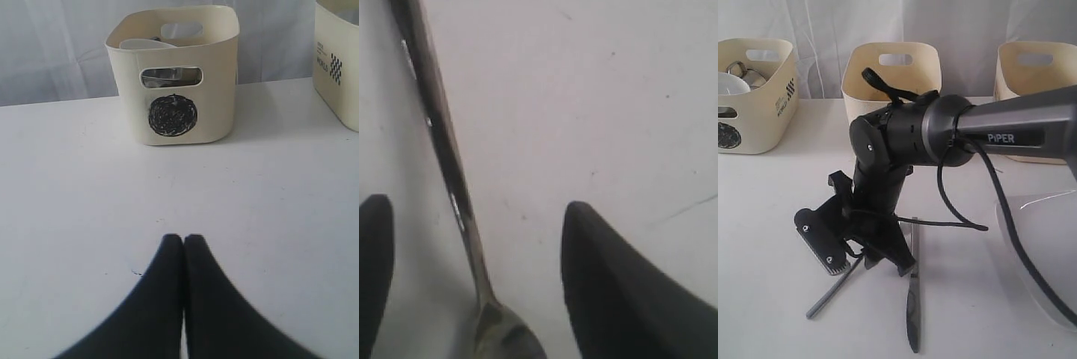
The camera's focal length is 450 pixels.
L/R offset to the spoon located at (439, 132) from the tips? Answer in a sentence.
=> The side-to-side move that centers the gripper on the spoon located at (439, 132) is 1.4 cm left.
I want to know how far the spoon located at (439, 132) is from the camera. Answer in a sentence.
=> The spoon located at (439, 132) lies at roughly 13.7 cm from the camera.
